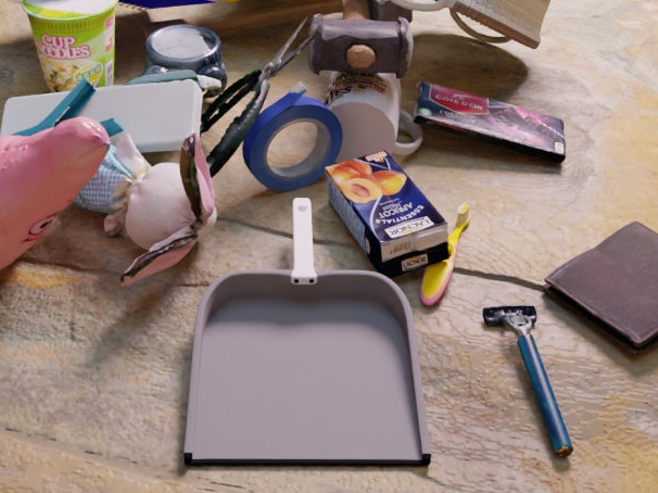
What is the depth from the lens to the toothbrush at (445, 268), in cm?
83.8
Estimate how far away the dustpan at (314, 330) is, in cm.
75.7
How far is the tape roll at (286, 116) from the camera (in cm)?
90.6
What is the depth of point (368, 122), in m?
0.937
